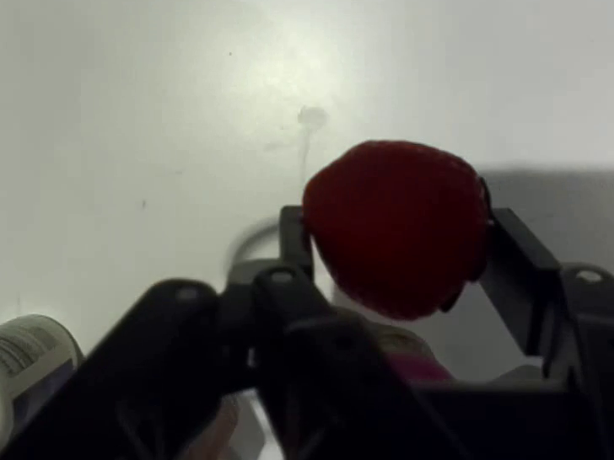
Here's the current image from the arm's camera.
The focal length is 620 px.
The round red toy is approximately 0.04 metres in width.
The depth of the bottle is 0.25 metres.
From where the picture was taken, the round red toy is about 0.15 metres away.
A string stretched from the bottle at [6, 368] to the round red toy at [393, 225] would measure 0.19 metres.
